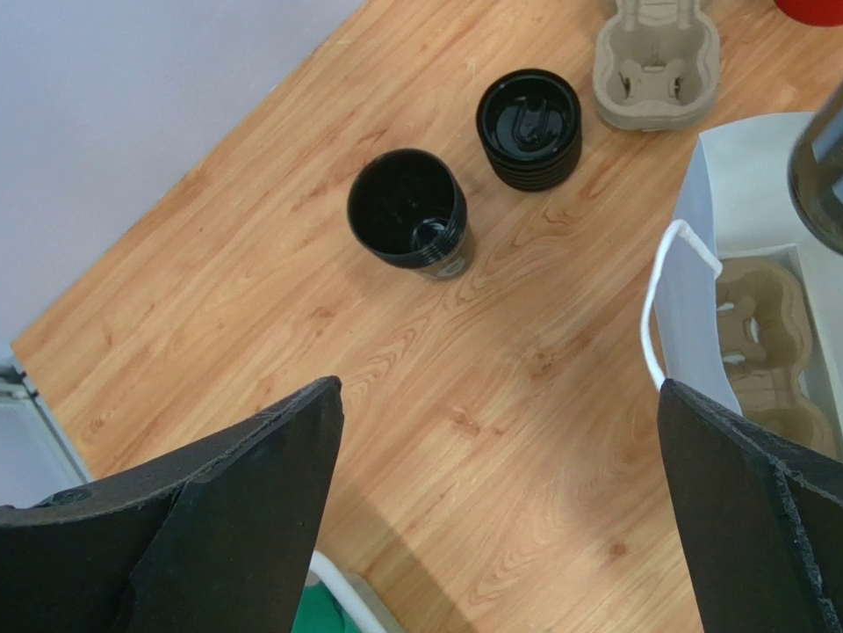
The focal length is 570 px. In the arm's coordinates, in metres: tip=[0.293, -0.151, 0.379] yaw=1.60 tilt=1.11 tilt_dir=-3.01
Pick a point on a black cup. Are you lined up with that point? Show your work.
Black cup: at (406, 194)
Spot straight below the gripper: (585, 437)
Offset right in the image ≈ -0.142 m
Offset up in the image ≈ 0.200 m
Image right, in the arm's axes = (cos(yaw), sin(yaw)) = (cos(1.60), sin(1.60)) = (-0.029, 1.000)
Image up, in the arm's axes = (-sin(yaw), cos(yaw)) = (-1.000, -0.029)
Move = offset right × image right + offset up × image up = -0.142 × (-0.029, 1.000) + 0.200 × (-1.000, -0.029) = (-0.196, -0.148) m
Target = tip + move = (0.293, -0.151) + (-0.196, -0.148) = (0.097, -0.299) m
Distance to move = √((-0.196)² + (-0.148)²) = 0.246 m
Lined up (within 0.02 m)? 0.246 ≥ 0.02, so no
